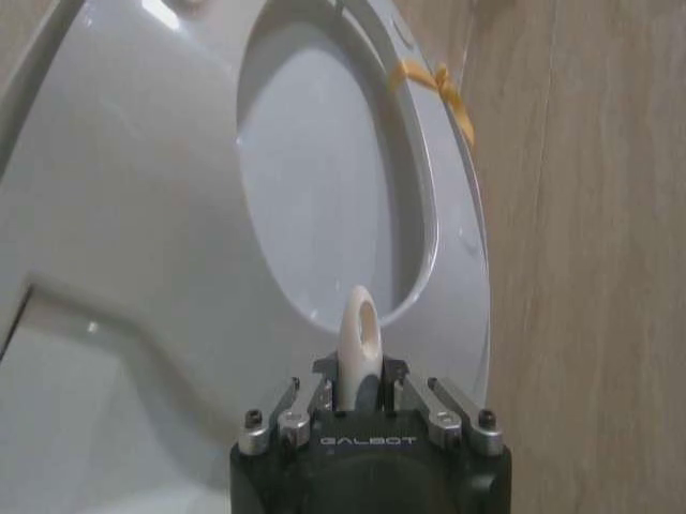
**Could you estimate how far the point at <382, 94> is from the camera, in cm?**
42.7 cm.

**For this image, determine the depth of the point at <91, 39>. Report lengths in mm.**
190 mm.

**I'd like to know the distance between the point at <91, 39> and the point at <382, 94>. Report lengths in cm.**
30.8 cm.

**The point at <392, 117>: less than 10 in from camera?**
No.

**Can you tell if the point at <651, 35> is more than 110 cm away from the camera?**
No.

